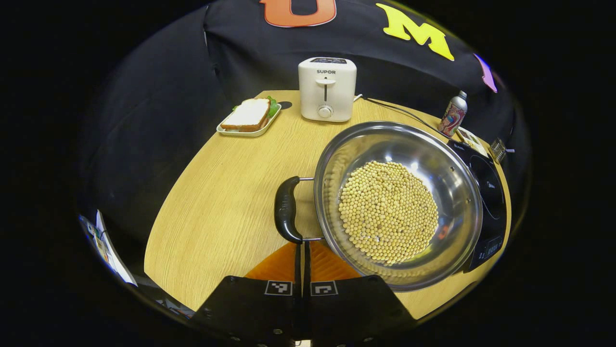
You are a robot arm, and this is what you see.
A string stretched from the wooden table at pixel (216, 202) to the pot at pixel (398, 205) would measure 28 centimetres.
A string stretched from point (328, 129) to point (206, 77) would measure 58 centimetres.
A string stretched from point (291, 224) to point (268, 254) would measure 8 centimetres.
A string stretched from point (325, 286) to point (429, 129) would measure 49 centimetres.
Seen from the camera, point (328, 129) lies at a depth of 32 centimetres.
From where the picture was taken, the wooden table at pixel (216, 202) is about 21 centimetres away.
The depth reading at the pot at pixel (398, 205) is 20 centimetres.
